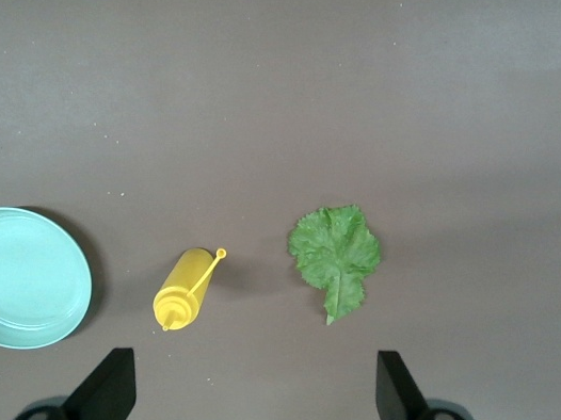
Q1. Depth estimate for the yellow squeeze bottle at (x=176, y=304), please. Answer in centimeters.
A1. 42.1 centimeters

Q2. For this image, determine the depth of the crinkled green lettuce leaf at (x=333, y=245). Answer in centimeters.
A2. 55.8 centimeters

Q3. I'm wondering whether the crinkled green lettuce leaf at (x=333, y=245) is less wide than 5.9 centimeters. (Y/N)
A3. N

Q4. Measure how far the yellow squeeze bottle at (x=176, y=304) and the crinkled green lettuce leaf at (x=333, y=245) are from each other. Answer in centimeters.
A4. 22.8 centimeters

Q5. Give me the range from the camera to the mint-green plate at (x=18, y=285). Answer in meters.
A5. 0.562 meters

